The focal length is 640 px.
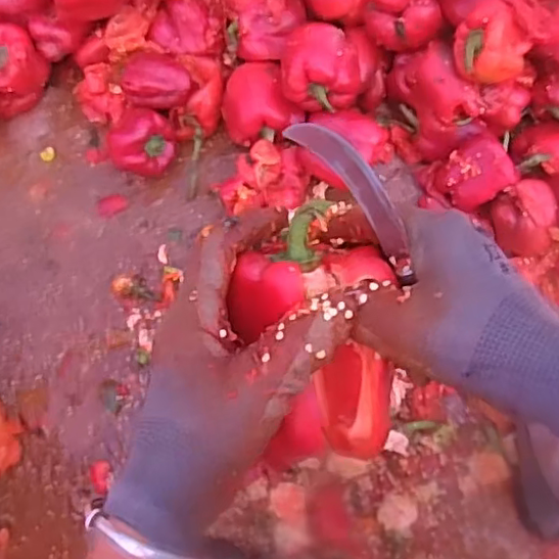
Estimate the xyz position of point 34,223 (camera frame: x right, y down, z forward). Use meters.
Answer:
(-0.312, -0.072, 0.824)

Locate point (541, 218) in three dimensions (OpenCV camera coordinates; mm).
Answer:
(308, -72, 736)

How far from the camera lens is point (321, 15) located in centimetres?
78.0

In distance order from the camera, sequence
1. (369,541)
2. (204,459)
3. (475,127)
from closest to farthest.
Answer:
(204,459), (369,541), (475,127)

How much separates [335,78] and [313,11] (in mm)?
126

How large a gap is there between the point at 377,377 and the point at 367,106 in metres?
0.576

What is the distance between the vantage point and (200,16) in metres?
0.806

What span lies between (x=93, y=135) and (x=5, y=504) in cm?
46.1

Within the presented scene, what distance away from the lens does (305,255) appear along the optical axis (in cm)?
32.1

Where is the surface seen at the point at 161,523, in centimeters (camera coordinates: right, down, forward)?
(-4.9, 10.3, 27.4)

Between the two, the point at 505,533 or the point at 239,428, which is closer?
the point at 239,428

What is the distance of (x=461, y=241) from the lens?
0.286m

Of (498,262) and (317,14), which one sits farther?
(317,14)

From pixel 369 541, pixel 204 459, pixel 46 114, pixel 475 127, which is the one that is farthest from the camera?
pixel 46 114

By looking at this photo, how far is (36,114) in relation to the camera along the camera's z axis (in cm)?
85.7

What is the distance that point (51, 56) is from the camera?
0.795 meters

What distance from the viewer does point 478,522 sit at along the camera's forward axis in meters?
0.725

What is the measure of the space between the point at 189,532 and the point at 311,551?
47.4cm

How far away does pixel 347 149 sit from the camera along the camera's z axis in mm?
290

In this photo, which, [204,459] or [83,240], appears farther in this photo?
[83,240]

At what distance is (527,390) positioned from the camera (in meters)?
0.264

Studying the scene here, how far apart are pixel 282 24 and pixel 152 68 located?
6.52 inches

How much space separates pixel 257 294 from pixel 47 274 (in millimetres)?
565
